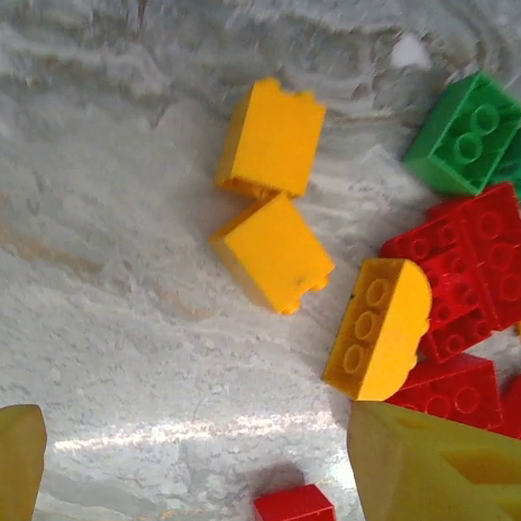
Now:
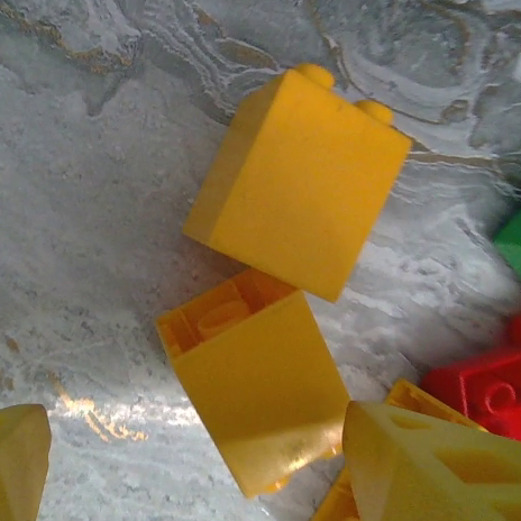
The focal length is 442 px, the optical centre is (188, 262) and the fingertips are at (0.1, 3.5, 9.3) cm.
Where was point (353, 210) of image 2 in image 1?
[302, 148]
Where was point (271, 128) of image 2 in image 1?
[251, 113]
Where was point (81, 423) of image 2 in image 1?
[173, 309]
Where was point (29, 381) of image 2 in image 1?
[140, 286]
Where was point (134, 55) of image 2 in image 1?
[170, 92]
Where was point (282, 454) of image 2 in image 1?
[292, 285]
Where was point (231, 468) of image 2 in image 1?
[266, 296]
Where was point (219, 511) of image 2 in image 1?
[267, 360]
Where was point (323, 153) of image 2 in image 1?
[281, 122]
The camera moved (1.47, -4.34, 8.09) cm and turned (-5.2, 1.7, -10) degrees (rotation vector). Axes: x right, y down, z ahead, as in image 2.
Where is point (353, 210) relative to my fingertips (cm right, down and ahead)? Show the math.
Same point in image 1: (302, 148)
Lens distortion: small
Without the rotation = (302, 148) rotated by (5.2, -1.7, 10) degrees = (313, 126)
Disparity in y = 126 − 210 = -84 px
Pixels from centre = 126 − 262 = -136 px
Depth = (focal length × move down − pixels from centre × move ahead) ÷ disparity = (442 × (-4.34) − (-136) × 8.09) ÷ (-84) = (-1918.28 − (-1100.24)) ÷ (-84) = -818.04 ÷ (-84) = 9.7 cm
Right of the camera = (x − centre x) × depth ÷ focal length = (353 − 188) × 9.7 ÷ 442 = 3.6 cm
Down from the camera = (y − centre y) × depth ÷ focal length = (210 − 262) × 9.7 ÷ 442 = -1.1 cm
Offset = (right, down, depth) − fingertips = (3.6, -1.1, 9.7) − (0.1, 3.5, 9.3) = (3.5, -4.6, 0.4) cm
Between the fingers? no
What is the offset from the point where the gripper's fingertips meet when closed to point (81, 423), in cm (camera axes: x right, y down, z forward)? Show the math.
Same point in image 1: (173, 309)
Lens distortion: small
Without the rotation = (173, 309) rotated by (5.2, -1.7, 10) degrees = (156, 265)
Disparity in y = 265 − 423 = -158 px
Pixels from centre = 265 − 262 = 3 px
Depth = (focal length × move down − pixels from centre × move ahead) ÷ disparity = (442 × (-4.34) − 3 × 8.09) ÷ (-158) = (-1918.28 − 24.27) ÷ (-158) = -1942.55 ÷ (-158) = 12.3 cm
Right of the camera = (x − centre x) × depth ÷ focal length = (81 − 188) × 12.3 ÷ 442 = -3.0 cm
Down from the camera = (y − centre y) × depth ÷ focal length = (423 − 262) × 12.3 ÷ 442 = 4.5 cm
Offset = (right, down, depth) − fingertips = (-3.0, 4.5, 12.3) − (0.1, 3.5, 9.3) = (-3.1, 1.0, 3.0) cm
Between the fingers? no
